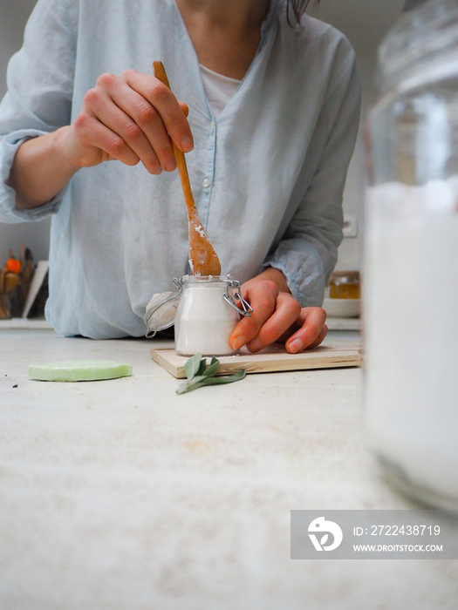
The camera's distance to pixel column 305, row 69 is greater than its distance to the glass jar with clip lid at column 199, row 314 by 0.235 m.
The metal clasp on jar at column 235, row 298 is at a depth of 0.640 m.
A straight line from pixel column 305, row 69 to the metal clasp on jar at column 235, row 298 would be 0.340 m long.
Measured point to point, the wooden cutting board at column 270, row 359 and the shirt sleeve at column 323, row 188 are 0.369 m apart.
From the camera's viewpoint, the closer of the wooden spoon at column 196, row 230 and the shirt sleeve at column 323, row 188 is the wooden spoon.
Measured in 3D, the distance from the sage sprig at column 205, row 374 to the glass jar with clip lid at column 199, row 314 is 0.091 m.
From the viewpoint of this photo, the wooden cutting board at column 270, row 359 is 0.584 m away.
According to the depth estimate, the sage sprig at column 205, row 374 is 0.528 m from the camera.
